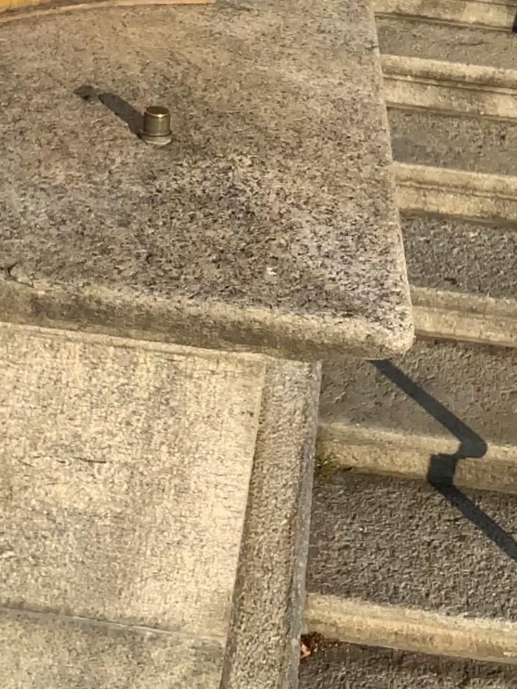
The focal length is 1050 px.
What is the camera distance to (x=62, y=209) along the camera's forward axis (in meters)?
0.99

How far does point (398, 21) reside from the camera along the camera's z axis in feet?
8.99

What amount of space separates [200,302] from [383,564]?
3.61 ft

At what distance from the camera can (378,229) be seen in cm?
103

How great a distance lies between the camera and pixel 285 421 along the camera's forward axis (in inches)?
50.6

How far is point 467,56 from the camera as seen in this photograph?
104 inches

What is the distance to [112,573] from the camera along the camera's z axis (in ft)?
4.12

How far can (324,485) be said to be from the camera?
207 centimetres

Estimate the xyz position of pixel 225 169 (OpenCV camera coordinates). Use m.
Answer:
(-0.03, -0.18, 1.10)

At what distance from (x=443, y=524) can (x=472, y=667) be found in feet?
0.81

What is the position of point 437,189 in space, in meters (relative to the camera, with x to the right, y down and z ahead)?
(0.41, -0.35, 2.38)

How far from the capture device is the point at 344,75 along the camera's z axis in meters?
1.39

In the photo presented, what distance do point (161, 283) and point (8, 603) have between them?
22.3 inches

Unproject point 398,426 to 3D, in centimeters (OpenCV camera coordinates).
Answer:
(27, 16, 208)

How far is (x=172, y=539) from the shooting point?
1.22 metres
